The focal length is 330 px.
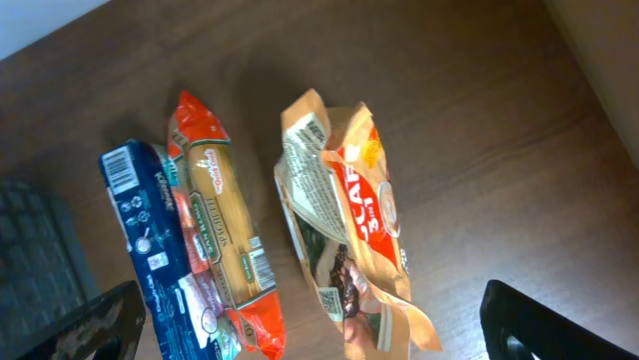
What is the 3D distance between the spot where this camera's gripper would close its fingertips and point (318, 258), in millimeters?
214

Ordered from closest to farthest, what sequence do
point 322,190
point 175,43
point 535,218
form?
point 322,190
point 535,218
point 175,43

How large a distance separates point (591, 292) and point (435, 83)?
0.950 ft

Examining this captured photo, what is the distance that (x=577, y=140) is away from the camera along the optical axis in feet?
1.20

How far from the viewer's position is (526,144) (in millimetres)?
370

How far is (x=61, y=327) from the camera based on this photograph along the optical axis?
6.5 cm

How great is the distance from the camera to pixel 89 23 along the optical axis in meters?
0.44

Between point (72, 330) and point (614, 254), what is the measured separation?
0.48 m

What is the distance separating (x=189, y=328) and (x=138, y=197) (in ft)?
0.48

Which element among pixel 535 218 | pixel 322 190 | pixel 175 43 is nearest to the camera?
pixel 322 190

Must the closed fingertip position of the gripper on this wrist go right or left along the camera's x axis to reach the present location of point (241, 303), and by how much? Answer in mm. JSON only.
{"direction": "left", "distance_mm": 78}

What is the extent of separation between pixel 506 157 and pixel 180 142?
0.37 m

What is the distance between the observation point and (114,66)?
43.4 centimetres

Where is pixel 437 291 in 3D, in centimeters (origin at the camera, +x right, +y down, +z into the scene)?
(14.0, 13.0, 37.2)

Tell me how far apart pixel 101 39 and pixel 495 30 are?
51.1 cm

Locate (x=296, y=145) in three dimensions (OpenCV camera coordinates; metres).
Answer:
(-0.015, -0.024, 0.237)

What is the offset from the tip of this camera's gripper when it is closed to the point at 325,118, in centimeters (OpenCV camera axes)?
(0.7, -7.6, 13.0)

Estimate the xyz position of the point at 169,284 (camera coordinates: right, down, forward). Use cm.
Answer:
(-15.3, 11.0, 33.6)

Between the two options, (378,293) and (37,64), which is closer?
(378,293)

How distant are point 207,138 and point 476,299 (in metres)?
0.35

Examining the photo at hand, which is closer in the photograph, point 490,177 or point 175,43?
point 490,177

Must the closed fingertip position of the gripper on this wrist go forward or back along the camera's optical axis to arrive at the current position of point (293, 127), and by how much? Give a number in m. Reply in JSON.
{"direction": "forward", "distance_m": 0.135}

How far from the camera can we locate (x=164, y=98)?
0.42 m

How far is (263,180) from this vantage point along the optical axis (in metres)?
0.40

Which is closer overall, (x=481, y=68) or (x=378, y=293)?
(x=378, y=293)

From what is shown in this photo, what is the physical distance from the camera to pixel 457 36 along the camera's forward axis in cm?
38.6

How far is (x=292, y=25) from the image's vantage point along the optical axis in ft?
1.34
